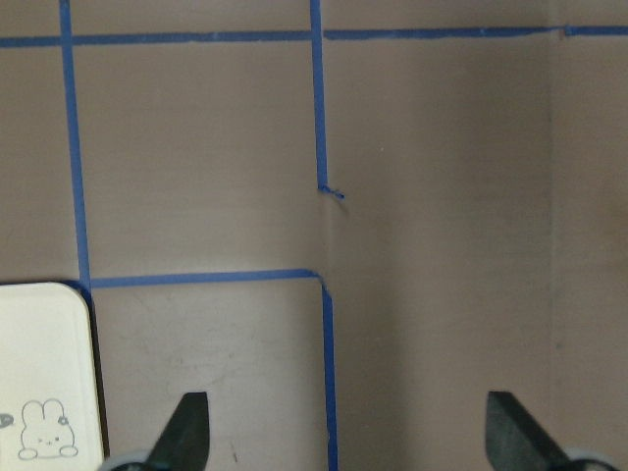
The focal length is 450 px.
> From the camera, how far is the surface at (516, 59)?
[A] 97.1 cm [B] 21.8 cm [C] 46.0 cm
[C] 46.0 cm
> In three-dimensional space, how far apart are the surface at (386, 83) and the surface at (485, 342)?
[A] 28.8 cm [B] 19.6 cm [C] 13.3 cm
[A] 28.8 cm
> I want to know how far the surface at (386, 83) is from the camera.
[A] 25.8 cm [B] 14.7 cm [C] 45.4 cm
[C] 45.4 cm
> distance camera the surface at (546, 406)
[A] 49.2 cm [B] 71.0 cm
[A] 49.2 cm
> So how far away from us is the surface at (116, 434) in this picture?
[A] 46.9 cm [B] 23.0 cm [C] 32.8 cm [D] 16.1 cm
[A] 46.9 cm
